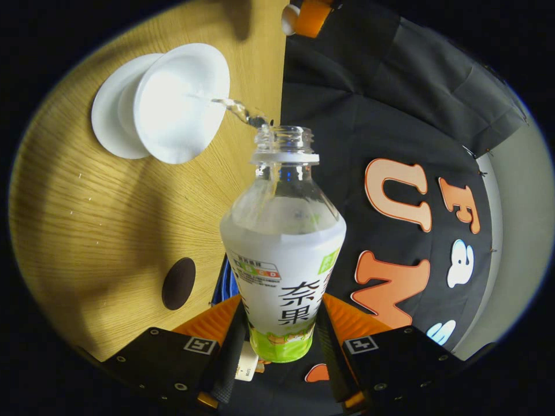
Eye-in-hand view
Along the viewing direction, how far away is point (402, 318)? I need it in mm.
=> Looks like 405 mm.
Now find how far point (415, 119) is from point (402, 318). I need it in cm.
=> Estimated: 85.4 cm.
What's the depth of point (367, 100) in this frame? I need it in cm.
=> The depth is 55.7 cm.
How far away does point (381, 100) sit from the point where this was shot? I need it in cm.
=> 56.1 cm, roughly.
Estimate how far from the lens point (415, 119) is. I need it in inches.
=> It's 20.5 in away.
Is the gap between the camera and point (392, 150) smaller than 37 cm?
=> no
